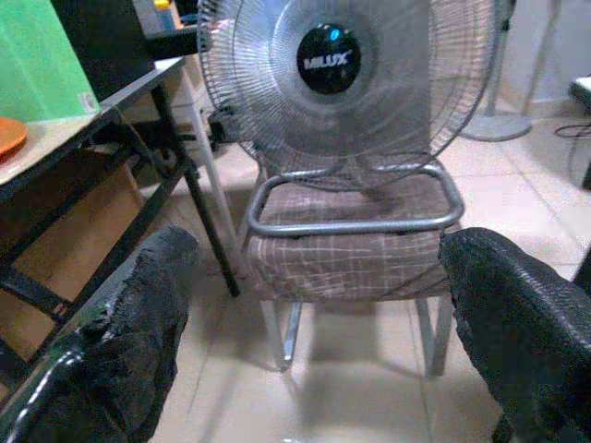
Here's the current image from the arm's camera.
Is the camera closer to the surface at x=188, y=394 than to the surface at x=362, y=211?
No
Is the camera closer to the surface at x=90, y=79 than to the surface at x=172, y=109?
Yes
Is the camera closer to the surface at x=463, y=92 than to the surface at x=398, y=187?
Yes
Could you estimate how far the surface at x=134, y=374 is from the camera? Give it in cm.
Roughly 6.6 cm
